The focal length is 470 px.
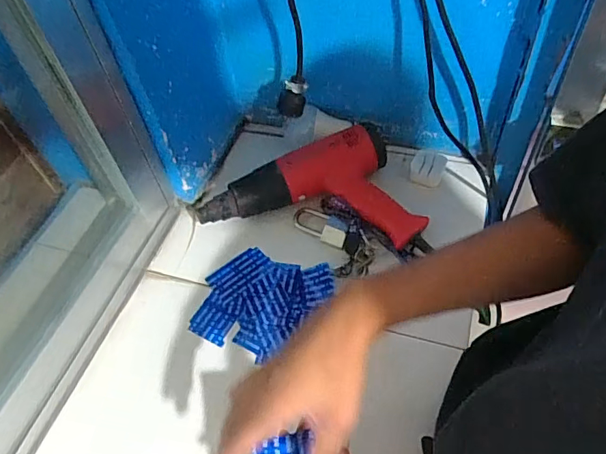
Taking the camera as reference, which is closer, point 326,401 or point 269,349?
point 326,401

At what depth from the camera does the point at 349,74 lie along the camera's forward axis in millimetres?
661

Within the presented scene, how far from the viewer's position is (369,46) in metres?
0.622

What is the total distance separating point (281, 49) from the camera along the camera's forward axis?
0.675m

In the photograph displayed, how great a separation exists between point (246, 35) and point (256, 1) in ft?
0.174

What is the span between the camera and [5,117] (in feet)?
2.210

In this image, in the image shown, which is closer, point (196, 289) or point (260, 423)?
point (260, 423)

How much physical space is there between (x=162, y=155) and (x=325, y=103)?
247mm

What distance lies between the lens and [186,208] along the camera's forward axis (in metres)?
0.691

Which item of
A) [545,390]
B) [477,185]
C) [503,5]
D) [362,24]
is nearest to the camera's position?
[545,390]

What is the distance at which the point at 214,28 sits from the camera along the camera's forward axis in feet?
2.161

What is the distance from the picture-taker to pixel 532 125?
608mm

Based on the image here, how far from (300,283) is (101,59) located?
0.337 m

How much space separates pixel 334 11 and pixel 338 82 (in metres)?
0.104

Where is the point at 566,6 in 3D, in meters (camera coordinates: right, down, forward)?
(0.281, -0.235, 0.493)

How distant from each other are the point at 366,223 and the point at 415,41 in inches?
9.46

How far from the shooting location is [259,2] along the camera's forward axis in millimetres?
631

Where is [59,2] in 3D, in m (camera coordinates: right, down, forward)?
(-0.226, -0.209, 0.449)

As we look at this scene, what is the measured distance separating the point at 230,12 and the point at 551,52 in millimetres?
409

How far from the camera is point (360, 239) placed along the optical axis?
1.995ft

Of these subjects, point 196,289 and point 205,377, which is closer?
point 205,377

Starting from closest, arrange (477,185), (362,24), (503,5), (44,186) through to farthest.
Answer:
(503,5)
(362,24)
(477,185)
(44,186)

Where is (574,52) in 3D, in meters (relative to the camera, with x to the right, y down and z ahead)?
(0.293, -0.188, 0.498)
